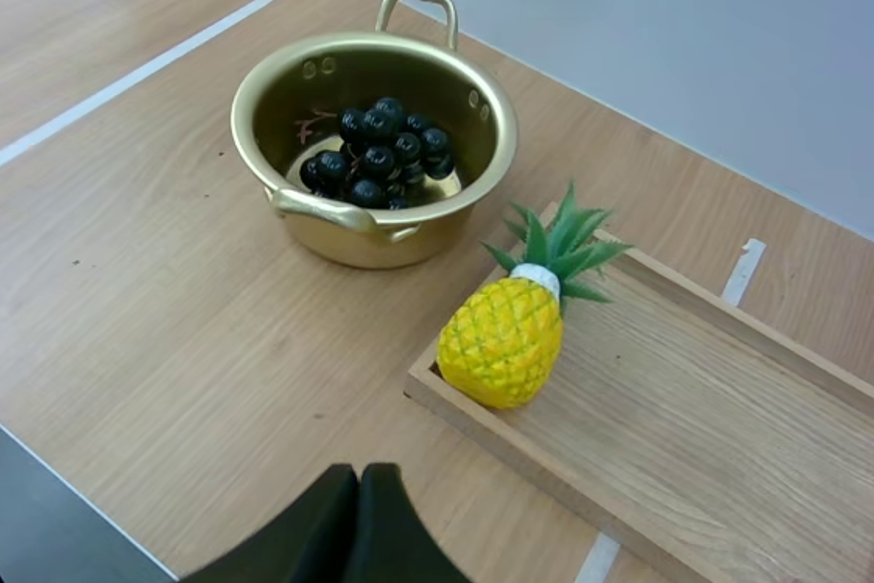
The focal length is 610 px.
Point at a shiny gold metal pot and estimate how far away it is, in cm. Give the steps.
Position in the image: (318, 77)
Opposite edges: (321, 36), (445, 247)
Span in pixels = √((445 − 321)² + (247 − 36)²) = 245 px
Physical span ≈ 16.1 cm
Distance from the camera = focal length × physical span ÷ span in pixels = 610 × 16.1 ÷ 245 = 40.1 cm
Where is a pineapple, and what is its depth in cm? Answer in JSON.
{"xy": [500, 342], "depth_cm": 28.7}
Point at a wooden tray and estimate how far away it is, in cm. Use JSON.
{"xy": [750, 468], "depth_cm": 32.8}
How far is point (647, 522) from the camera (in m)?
0.292
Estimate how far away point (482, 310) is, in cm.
29.8
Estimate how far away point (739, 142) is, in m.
0.451
